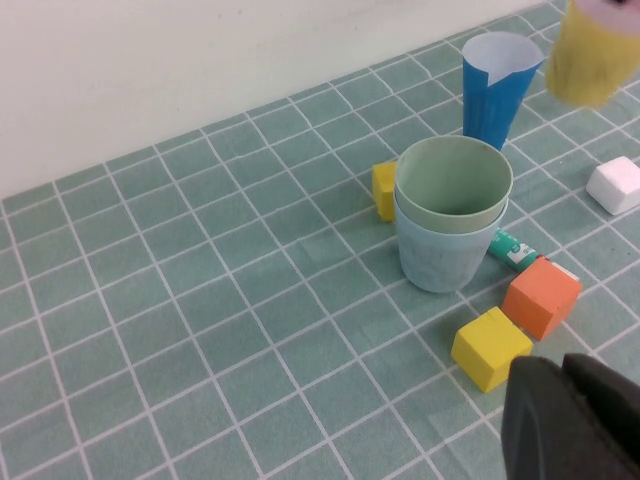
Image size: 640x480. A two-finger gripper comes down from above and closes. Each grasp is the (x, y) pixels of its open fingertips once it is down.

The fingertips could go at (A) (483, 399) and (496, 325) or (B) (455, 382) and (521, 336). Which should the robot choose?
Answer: B

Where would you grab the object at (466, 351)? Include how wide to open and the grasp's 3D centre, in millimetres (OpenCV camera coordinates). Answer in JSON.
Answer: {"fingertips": [[456, 397], [544, 349]], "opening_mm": 74, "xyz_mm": [121, 85, 416]}

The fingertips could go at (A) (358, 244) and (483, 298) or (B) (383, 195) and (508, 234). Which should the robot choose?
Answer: B

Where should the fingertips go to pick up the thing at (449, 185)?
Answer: [[384, 193], [516, 211]]

